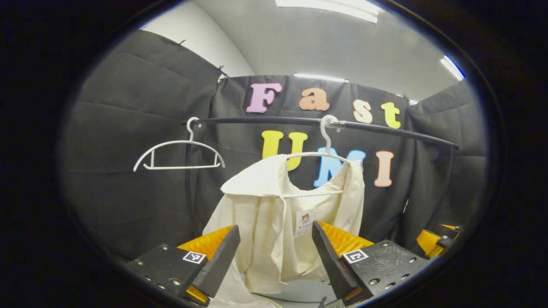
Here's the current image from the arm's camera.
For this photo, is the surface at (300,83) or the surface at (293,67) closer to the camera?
The surface at (300,83).
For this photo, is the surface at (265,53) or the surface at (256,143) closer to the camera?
The surface at (256,143).
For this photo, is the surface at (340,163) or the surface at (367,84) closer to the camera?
The surface at (340,163).
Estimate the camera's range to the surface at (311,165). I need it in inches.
39.4 in.
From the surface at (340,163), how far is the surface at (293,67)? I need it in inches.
91.4 in.
